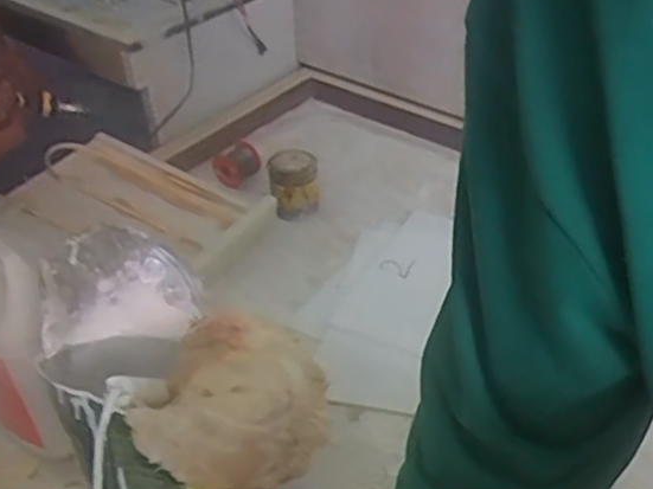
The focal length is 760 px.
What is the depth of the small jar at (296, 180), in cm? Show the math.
Edge pixels: (292, 148), (292, 219)
Actual span ≈ 10.3 cm
Span in the image = 219 − 148 = 71 px
Depth = focal length × actual span / span in the image = 760 × 10.3 / 71 = 110.3 cm
